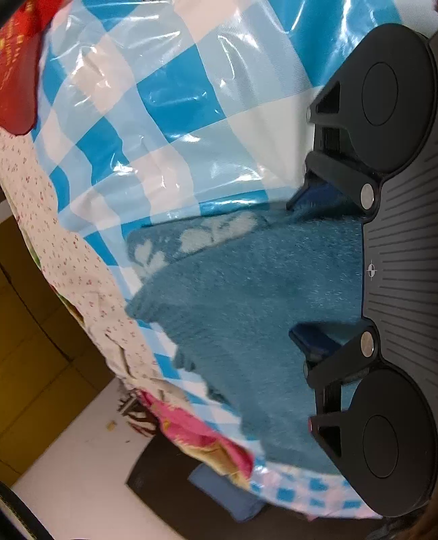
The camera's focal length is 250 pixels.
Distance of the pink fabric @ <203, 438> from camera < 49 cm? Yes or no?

No

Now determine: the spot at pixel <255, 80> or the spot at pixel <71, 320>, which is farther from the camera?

The farther one is the spot at pixel <71, 320>.

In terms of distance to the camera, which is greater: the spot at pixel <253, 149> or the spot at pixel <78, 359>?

The spot at pixel <78, 359>, by depth.

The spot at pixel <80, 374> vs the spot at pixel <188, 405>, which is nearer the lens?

Going with the spot at pixel <188, 405>.

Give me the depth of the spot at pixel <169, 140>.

The camera is 15.8 cm from the spot at pixel <169, 140>.

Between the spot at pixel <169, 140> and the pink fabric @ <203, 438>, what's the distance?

Close to 87.0 cm.

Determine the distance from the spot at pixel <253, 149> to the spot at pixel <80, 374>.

About 229.1 cm, straight-line.

